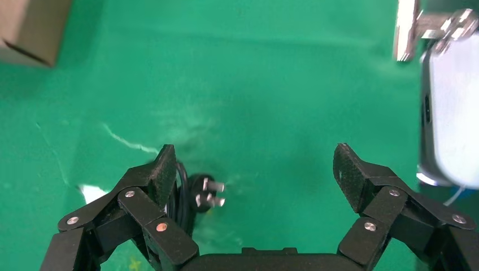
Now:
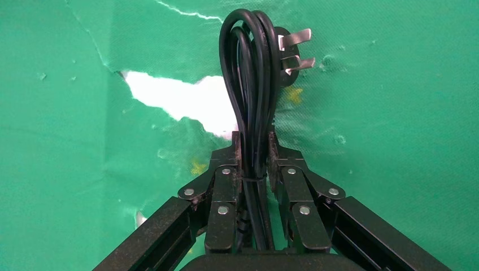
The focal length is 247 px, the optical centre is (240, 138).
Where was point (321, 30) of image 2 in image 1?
[224, 164]
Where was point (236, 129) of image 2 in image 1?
hidden
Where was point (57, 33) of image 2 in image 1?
[28, 153]
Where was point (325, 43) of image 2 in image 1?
[227, 173]
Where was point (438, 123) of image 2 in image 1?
[301, 229]
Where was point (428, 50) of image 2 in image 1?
[290, 181]
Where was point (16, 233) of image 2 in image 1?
out of view
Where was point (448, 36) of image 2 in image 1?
[301, 173]
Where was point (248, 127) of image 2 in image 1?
hidden
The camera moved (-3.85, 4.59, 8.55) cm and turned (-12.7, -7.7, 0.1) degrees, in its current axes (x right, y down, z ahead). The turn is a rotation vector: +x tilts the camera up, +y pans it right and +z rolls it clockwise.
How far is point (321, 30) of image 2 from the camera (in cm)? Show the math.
Match in image 1: (224, 164)
Lens distortion: small
Corrected for the turn = (224, 164) rotated by (12.7, 7.7, -0.1) degrees = (257, 109)
Parallax in y = 109 - 30 = 79 px
Pixels from centre = 109 - 138 = -29 px
Depth = (focal length · move down - pixels from centre · move ahead) / parallax = (247 · 4.59 - (-29) · 8.55) / 79 = (1133.73 - (-247.95)) / 79 = 1381.68 / 79 = 17.5 cm
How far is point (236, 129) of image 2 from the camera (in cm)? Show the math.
Match in image 1: hidden, so can't triangulate
Depth by eye ≈ 18.7 cm
